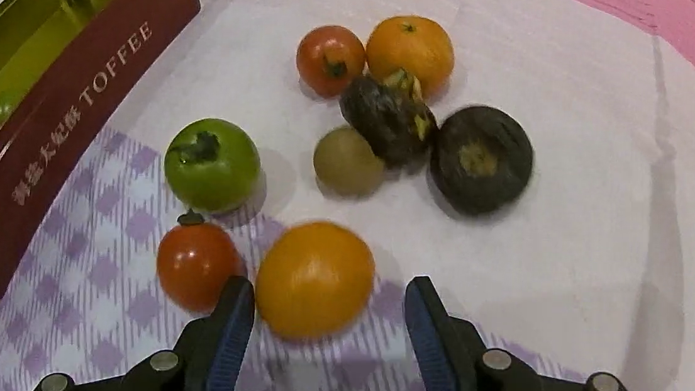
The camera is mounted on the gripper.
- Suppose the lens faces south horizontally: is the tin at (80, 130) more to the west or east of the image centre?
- East
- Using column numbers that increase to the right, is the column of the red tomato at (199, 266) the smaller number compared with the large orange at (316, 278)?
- Yes
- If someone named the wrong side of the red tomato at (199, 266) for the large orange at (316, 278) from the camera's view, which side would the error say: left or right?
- Left
